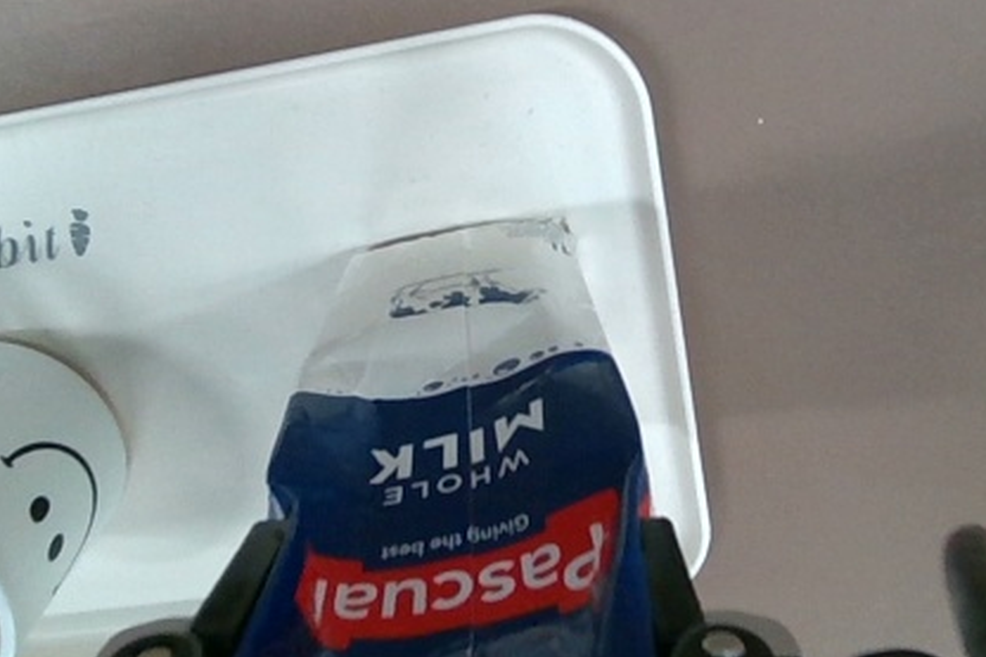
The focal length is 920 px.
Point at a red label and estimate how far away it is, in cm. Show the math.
Position in the image: (351, 601)
Opposite edges: (301, 609), (612, 546)
Span in the image = sqrt((612 - 301)^2 + (609 - 546)^2) = 317 px
Actual span: about 4.6 cm
Depth = focal length * actual span / span in the image = 920 * 4.6 / 317 = 13.4 cm
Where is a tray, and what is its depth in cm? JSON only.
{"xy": [167, 231], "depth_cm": 30.6}
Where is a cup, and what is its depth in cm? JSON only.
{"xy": [8, 504], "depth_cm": 26.6}
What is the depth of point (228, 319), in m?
0.316
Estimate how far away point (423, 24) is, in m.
0.281
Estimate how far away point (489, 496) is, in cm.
14.8
